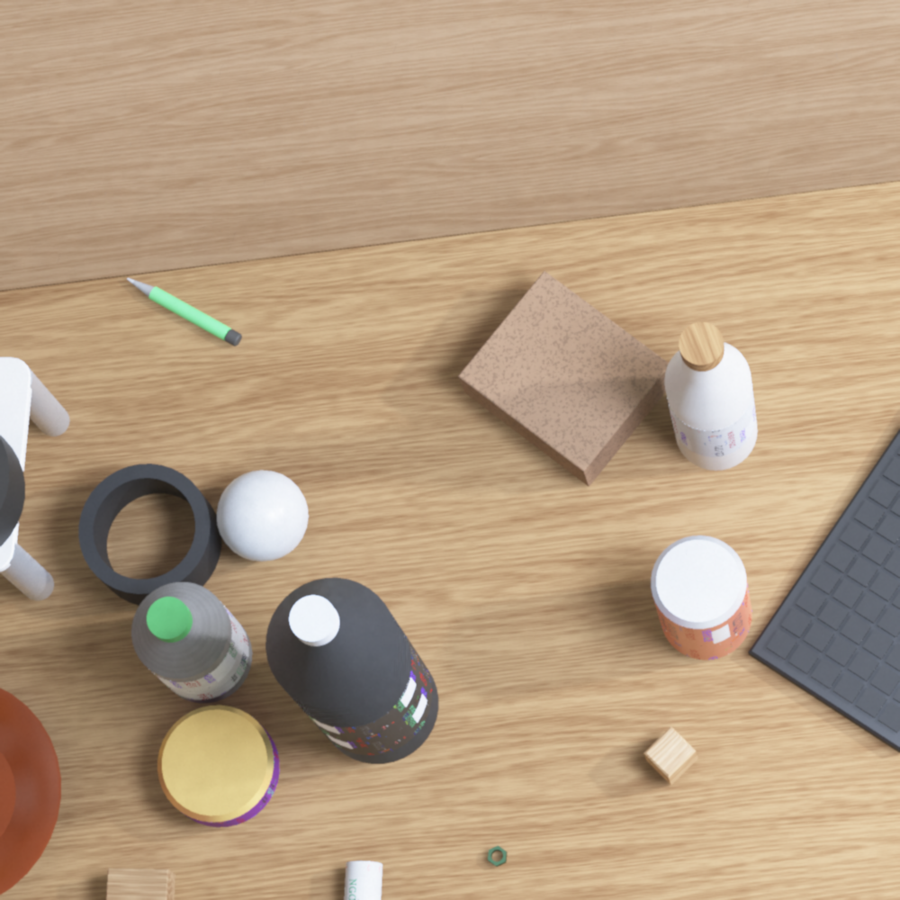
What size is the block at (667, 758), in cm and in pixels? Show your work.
Actual size: about 2.9 cm
Edge pixels: (656, 770), (685, 741)
Size in the image = sqrt((685 - 656)^2 + (770 - 741)^2) = 41 px
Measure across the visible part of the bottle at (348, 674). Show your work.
Actual size: about 8.6 cm
Edge pixels: (305, 712), (401, 630)
Size in the image = sqrt((401 - 305)^2 + (712 - 630)^2) = 126 px
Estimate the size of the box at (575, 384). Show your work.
Actual size: about 12.4 cm
Edge pixels: (499, 326), (634, 429)
Size in the image = sqrt((634 - 499)^2 + (429 - 326)^2) = 170 px
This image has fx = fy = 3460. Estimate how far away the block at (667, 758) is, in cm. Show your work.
Depth = focal length * actual size / size in the image = 3460 * 2.9 / 41 = 244.7 cm
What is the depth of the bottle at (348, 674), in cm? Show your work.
Depth = focal length * actual size / size in the image = 3460 * 8.6 / 126 = 236.2 cm
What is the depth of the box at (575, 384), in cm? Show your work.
Depth = focal length * actual size / size in the image = 3460 * 12.4 / 170 = 252.4 cm
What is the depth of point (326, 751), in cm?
251.6
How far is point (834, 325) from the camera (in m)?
2.551
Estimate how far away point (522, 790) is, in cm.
249.2
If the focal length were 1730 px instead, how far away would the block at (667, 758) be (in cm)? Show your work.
Depth = focal length * actual size / size in the image = 1730 * 2.9 / 41 = 122.4 cm
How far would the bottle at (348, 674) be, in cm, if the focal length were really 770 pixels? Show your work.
Depth = focal length * actual size / size in the image = 770 * 8.6 / 126 = 52.6 cm
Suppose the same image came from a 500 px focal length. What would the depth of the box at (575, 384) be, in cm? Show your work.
Depth = focal length * actual size / size in the image = 500 * 12.4 / 170 = 36.5 cm
